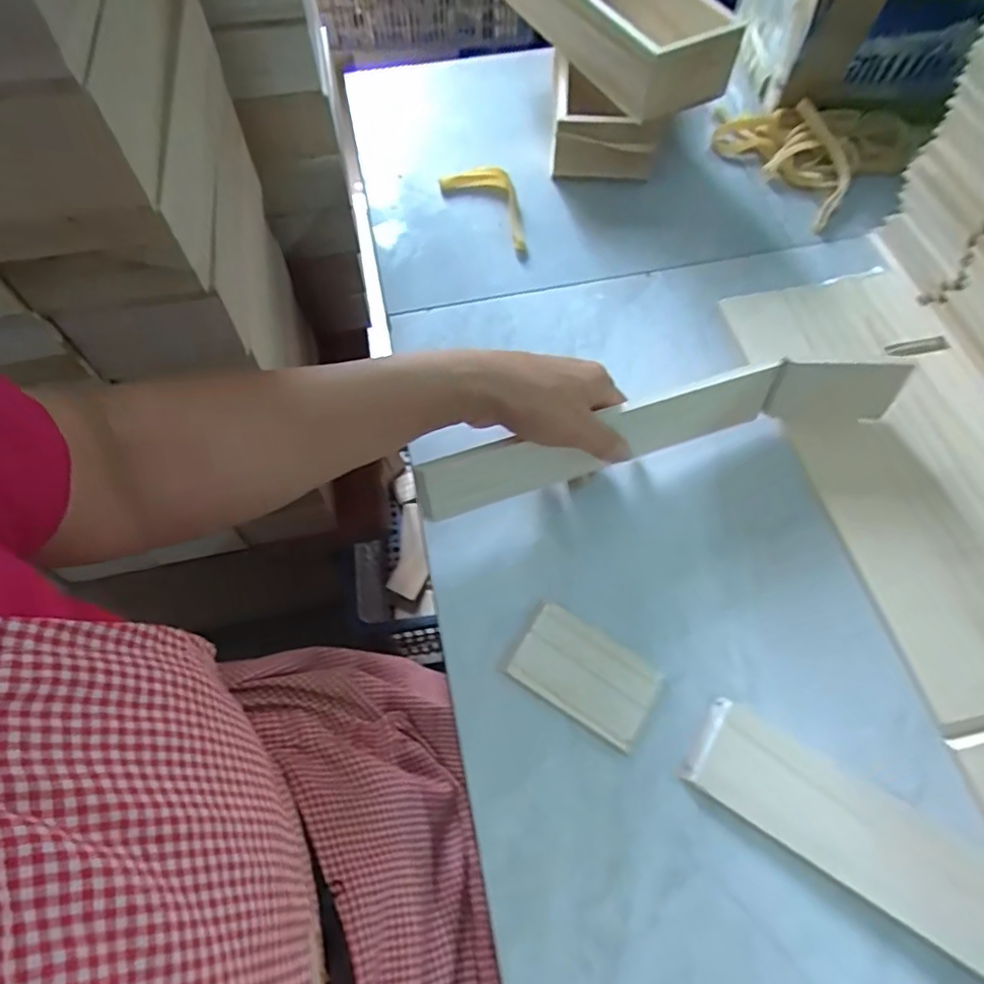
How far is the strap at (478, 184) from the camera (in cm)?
60.7
